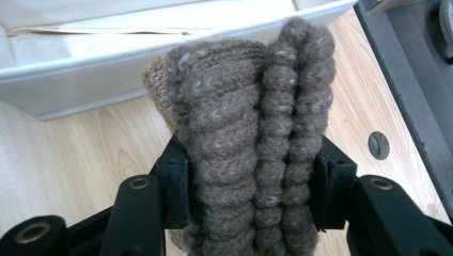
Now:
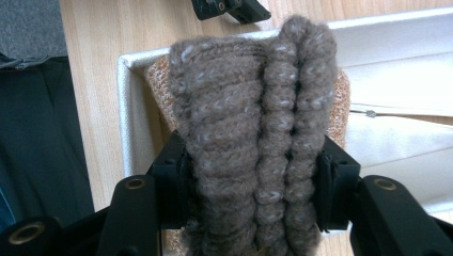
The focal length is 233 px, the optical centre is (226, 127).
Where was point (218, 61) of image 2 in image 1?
moved
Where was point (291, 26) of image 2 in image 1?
moved
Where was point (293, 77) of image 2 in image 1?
moved
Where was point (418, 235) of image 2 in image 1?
on the gripper
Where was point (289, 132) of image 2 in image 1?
moved
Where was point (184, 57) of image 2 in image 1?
moved
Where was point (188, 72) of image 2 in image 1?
moved
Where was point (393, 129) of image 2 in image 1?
hidden
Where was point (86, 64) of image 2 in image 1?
out of view
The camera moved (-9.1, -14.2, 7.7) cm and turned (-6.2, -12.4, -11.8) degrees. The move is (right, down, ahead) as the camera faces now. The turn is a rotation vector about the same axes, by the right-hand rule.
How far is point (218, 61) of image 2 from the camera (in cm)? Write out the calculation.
Same point in image 1: it moved, so can't triangulate
Depth ≈ 7.6 cm
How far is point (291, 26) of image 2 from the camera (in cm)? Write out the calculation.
Same point in image 1: it moved, so can't triangulate
Depth ≈ 7.4 cm
